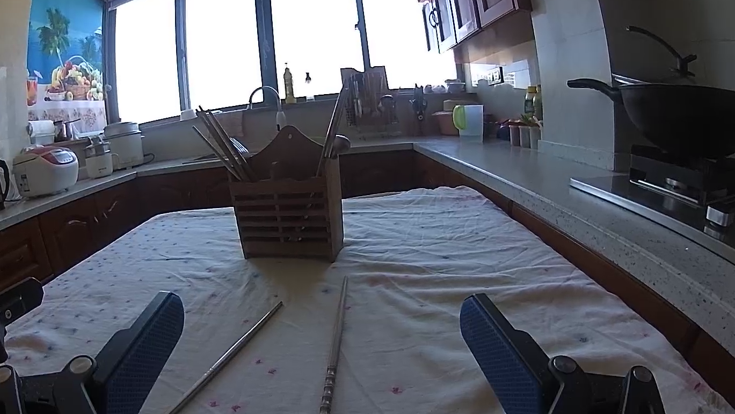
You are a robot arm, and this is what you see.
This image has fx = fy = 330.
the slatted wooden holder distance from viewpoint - 446 millimetres
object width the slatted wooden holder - 157 millimetres
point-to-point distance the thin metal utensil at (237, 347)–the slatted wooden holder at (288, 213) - 212 millimetres
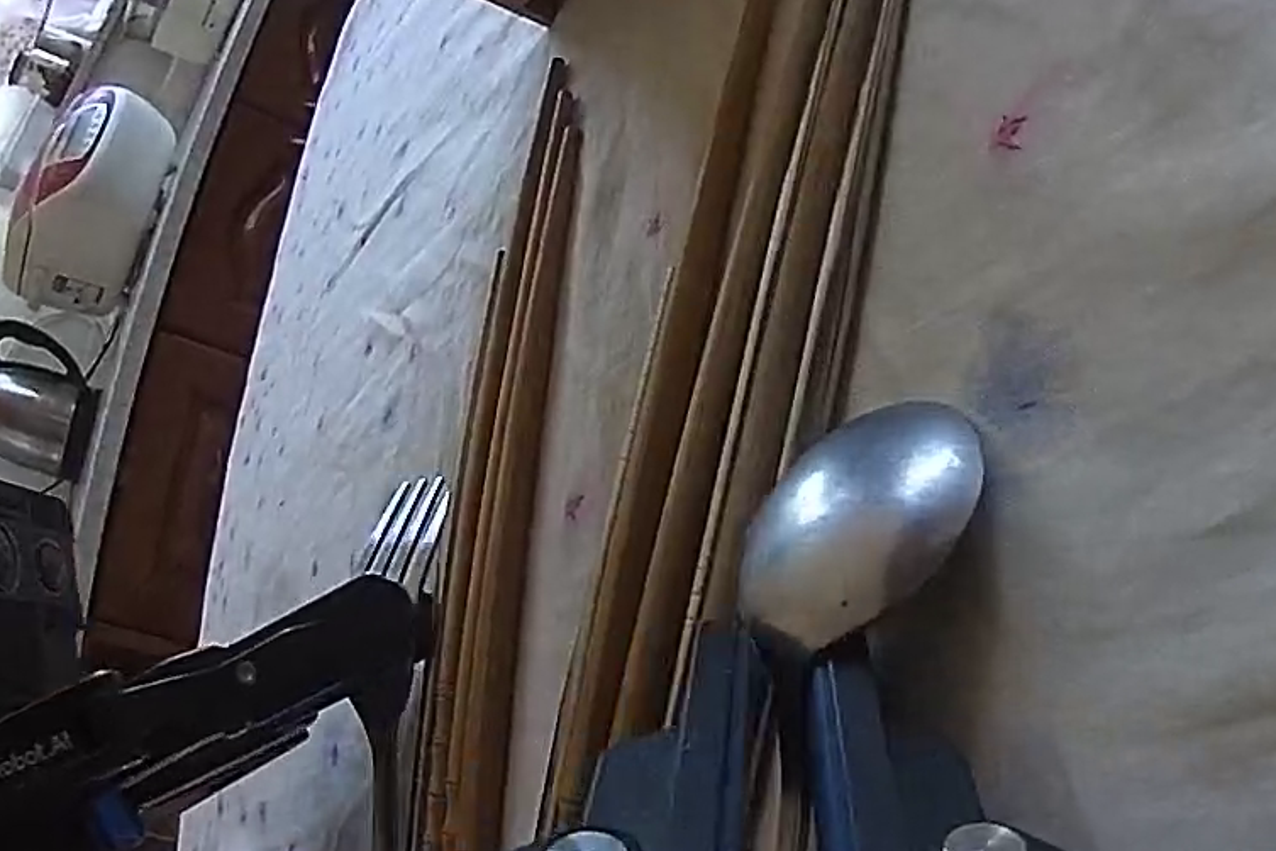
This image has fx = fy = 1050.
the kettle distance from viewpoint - 1202 millimetres
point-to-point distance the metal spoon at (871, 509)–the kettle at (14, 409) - 1529 millimetres
